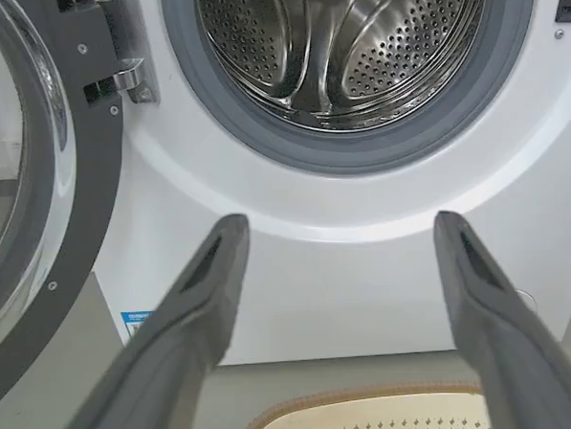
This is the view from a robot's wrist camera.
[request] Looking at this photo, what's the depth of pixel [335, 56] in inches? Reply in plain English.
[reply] Maybe 31.5 inches.
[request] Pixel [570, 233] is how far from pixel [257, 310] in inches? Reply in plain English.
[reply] My estimate is 15.6 inches.
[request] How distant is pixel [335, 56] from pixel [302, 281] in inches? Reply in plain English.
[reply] It comes to 16.9 inches.
